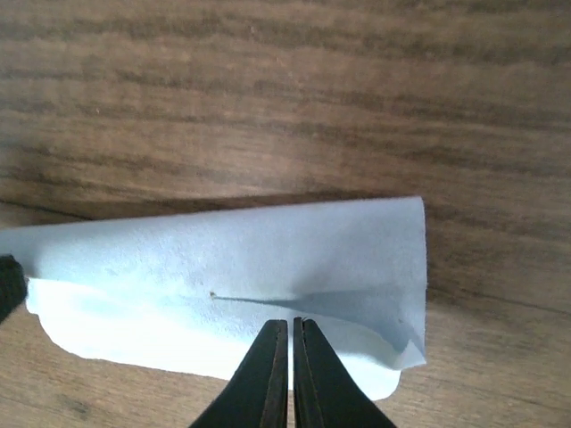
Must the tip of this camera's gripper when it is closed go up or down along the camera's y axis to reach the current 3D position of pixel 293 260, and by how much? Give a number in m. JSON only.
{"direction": "up", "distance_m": 0.022}

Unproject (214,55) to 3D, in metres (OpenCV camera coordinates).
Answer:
(-0.018, -0.041, 0.091)

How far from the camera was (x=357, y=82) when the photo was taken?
0.278ft

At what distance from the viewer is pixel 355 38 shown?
8.2 centimetres

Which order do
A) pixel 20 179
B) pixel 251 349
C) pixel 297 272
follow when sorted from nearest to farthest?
pixel 251 349
pixel 297 272
pixel 20 179

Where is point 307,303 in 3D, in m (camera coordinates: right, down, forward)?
(0.007, 0.026, 0.100)

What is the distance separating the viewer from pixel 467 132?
8.3 cm

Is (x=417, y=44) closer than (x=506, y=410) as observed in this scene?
Yes

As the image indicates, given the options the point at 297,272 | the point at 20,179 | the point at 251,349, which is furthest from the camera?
the point at 20,179

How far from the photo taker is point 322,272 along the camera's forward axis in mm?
95

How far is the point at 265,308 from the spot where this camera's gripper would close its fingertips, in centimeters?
1.1

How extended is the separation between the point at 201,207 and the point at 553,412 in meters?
0.119

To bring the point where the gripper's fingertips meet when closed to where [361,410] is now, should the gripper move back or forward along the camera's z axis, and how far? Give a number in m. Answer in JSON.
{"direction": "back", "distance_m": 0.042}

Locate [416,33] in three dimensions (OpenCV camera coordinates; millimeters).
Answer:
(30, -41, 79)

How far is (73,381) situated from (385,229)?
5.60 inches

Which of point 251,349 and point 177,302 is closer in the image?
point 251,349

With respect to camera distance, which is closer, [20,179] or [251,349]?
[251,349]

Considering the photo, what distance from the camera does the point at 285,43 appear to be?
86 millimetres

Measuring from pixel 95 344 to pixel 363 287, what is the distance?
101 millimetres

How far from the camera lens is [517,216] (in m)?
0.086

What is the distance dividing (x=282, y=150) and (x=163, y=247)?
43 millimetres

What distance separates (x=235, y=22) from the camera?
0.285 ft

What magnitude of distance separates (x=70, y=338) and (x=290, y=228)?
99 mm

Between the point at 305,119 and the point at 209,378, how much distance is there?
97mm

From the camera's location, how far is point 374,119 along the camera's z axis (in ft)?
0.284

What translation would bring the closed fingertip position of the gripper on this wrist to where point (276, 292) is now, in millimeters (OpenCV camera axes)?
(-4, -12, 4)

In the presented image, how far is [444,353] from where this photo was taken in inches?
4.01
